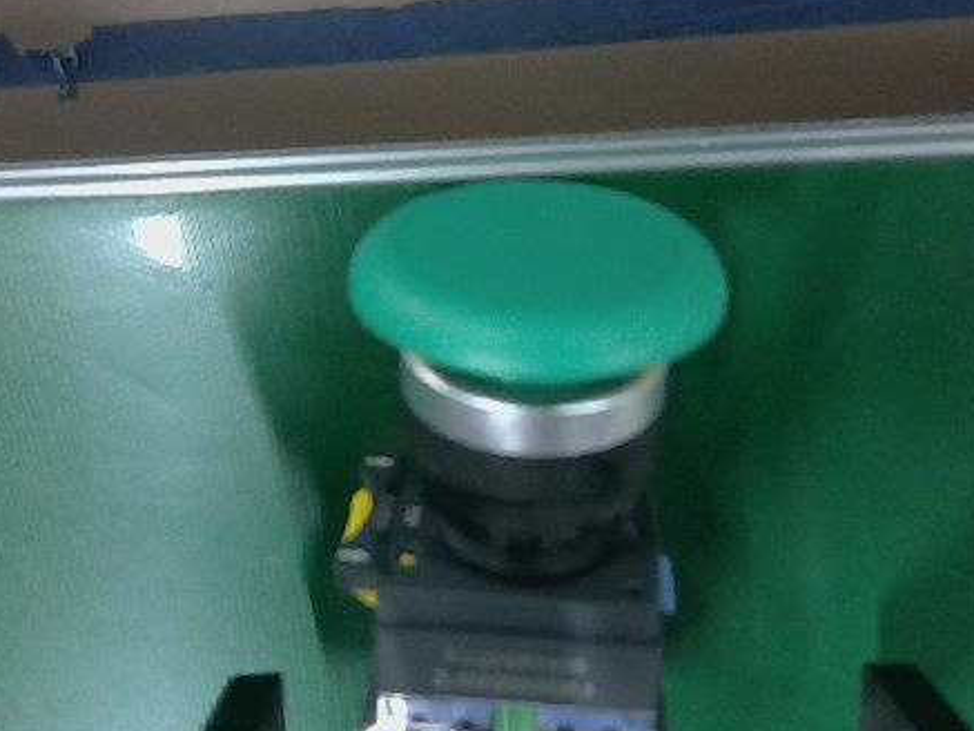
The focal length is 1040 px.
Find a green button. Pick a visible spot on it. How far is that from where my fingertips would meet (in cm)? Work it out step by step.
Where the fingertips would meet: at (566, 701), depth ≈ 16.0 cm
Green button: at (522, 284), depth ≈ 11.8 cm
Forward = object depth − fingertip depth = 11.8 − 16.0 = -4.2 cm
Right of the fingertips ≈ -0.8 cm
Down from the fingertips ≈ -6.3 cm
Straight-line distance = √(forward² + right² + down²) = √((-4.2)² + (-0.8)² + (-6.3)²) = 7.6 cm
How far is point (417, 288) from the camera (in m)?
0.119
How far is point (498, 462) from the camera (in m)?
0.120
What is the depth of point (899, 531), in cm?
14.1
